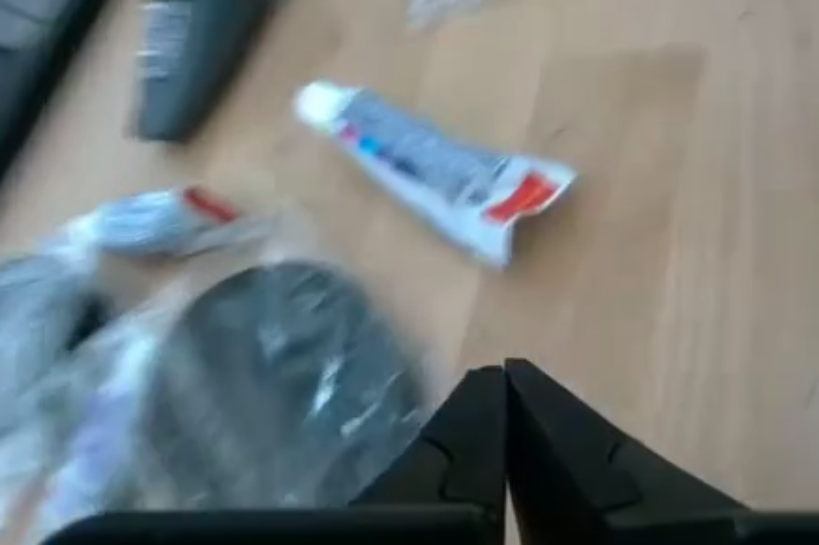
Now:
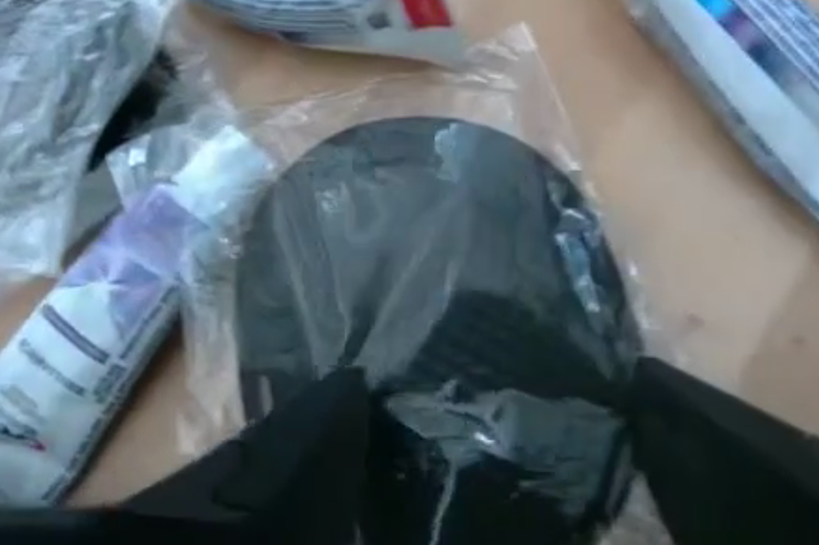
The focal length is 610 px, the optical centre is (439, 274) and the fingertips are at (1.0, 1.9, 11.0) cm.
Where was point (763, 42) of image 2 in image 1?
[401, 159]
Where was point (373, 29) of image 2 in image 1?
[198, 235]
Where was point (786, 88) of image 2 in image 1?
[424, 180]
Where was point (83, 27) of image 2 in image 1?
[35, 301]
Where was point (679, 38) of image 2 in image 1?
[369, 171]
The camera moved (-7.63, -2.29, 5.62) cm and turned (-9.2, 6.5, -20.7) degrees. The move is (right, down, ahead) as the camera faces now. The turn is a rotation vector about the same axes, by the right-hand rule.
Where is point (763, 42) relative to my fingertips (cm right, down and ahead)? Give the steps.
Same point in image 1: (401, 159)
Lens distortion: small
With the camera's turn undone = (401, 159) rotated by (9.2, -6.5, 20.7) degrees = (393, 35)
Parallax in x = 393 - 763 = -370 px
Pixels from centre = 393 - 439 = -46 px
Depth = (focal length · move right - pixels from centre · move ahead) / parallax = (610 · (-7.63) - (-46) · 5.62) / (-370) = (-4654.3 - (-258.52)) / (-370) = -4395.78 / (-370) = 11.9 cm
Right of the camera = (x - centre x) · depth / focal length = (763 - 439) · 11.9 / 610 = 6.3 cm
Down from the camera = (y - centre y) · depth / focal length = (42 - 274) · 11.9 / 610 = -4.5 cm
Offset = (right, down, depth) - fingertips = (6.3, -4.5, 11.9) - (1.0, 1.9, 11.0) = (5.3, -6.4, 0.9) cm
Between the fingers? no
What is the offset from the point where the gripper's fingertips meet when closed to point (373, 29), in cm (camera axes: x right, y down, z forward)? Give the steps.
Same point in image 1: (198, 235)
Lens distortion: small
With the camera's turn undone = (198, 235) rotated by (9.2, -6.5, 20.7) degrees = (156, 28)
Parallax in x = 156 - 373 = -217 px
Pixels from centre = 156 - 439 = -283 px
Depth = (focal length · move right - pixels from centre · move ahead) / parallax = (610 · (-7.63) - (-283) · 5.62) / (-217) = (-4654.3 - (-1590.46)) / (-217) = -3063.84 / (-217) = 14.1 cm
Right of the camera = (x - centre x) · depth / focal length = (373 - 439) · 14.1 / 610 = -1.5 cm
Down from the camera = (y - centre y) · depth / focal length = (29 - 274) · 14.1 / 610 = -5.7 cm
Offset = (right, down, depth) - fingertips = (-1.5, -5.7, 14.1) - (1.0, 1.9, 11.0) = (-2.5, -7.6, 3.1) cm
Between the fingers? no
